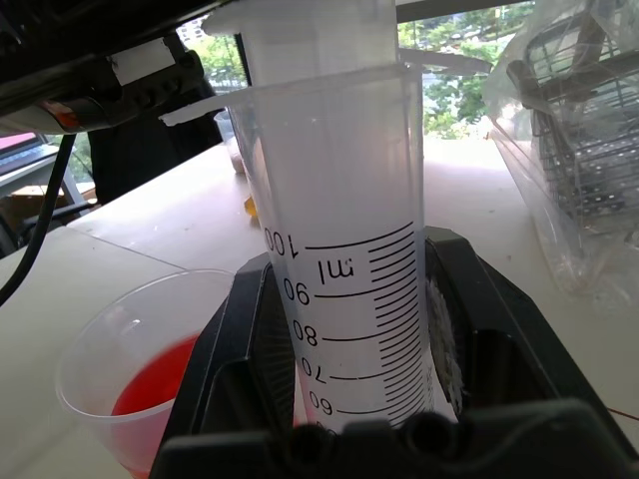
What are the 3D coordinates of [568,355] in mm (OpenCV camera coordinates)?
(42, 19, 64)

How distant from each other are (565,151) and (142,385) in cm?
31.2

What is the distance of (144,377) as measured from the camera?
22.2cm

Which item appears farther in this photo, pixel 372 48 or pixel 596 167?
pixel 596 167

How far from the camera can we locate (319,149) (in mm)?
67

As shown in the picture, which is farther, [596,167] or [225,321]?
[596,167]

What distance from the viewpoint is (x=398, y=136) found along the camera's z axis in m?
0.069

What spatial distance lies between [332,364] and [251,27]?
0.066 meters

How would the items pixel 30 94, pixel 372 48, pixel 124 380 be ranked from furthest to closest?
pixel 124 380 > pixel 30 94 > pixel 372 48

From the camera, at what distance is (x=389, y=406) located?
0.289 ft

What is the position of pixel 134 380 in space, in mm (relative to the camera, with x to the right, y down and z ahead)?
(-101, 80, 220)

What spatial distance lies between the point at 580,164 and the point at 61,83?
1.002ft

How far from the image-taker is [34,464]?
241mm

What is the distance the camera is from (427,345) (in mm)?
89

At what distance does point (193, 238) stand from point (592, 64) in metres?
0.424

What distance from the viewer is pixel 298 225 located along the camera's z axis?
72 millimetres

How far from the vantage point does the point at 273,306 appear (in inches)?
3.13

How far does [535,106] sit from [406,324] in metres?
0.261

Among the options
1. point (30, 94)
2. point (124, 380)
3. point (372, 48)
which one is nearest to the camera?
point (372, 48)

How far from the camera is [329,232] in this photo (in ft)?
0.233

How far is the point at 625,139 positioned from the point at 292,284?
0.912 feet

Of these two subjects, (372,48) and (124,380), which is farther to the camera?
(124,380)

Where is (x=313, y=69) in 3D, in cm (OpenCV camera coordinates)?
(0.0, -2.8, 6.5)
